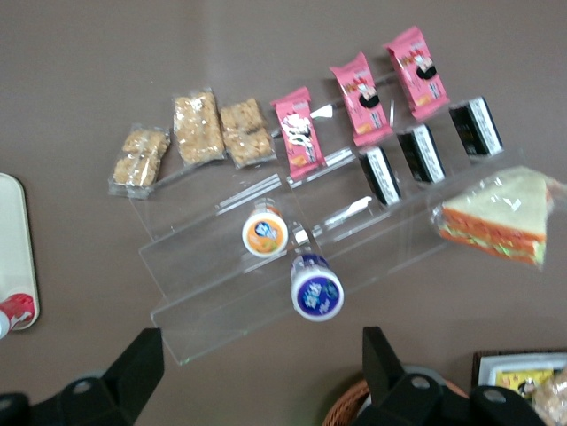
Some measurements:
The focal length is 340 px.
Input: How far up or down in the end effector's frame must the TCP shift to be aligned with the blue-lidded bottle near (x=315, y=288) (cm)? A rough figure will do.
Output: 5 centimetres down
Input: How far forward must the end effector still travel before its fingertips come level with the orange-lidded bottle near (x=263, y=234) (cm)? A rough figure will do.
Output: 26 centimetres
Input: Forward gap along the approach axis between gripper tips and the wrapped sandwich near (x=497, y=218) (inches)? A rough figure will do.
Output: 8 inches
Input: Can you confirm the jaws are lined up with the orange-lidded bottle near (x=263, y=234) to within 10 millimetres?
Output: no
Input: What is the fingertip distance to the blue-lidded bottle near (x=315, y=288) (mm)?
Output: 208 millimetres
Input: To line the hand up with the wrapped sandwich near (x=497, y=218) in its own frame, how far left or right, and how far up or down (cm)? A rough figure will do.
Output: 23 centimetres to the right, 2 centimetres up
